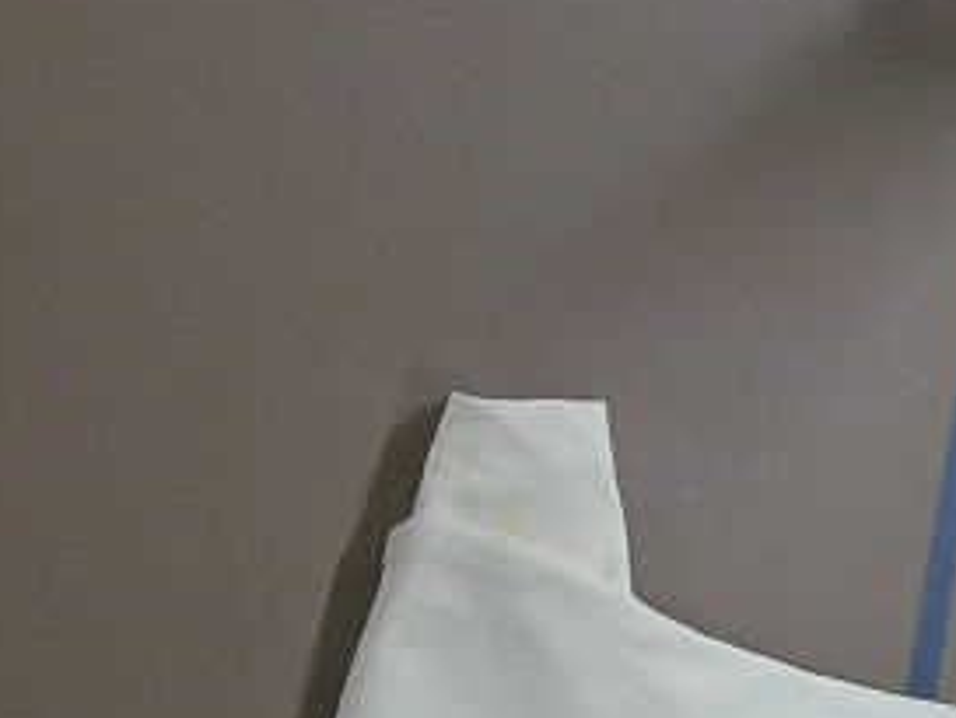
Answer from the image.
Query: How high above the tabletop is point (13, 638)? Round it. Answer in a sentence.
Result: Point (13, 638) is 0 inches above the tabletop.
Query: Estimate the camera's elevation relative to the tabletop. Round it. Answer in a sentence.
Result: The camera is 14 inches above the tabletop.
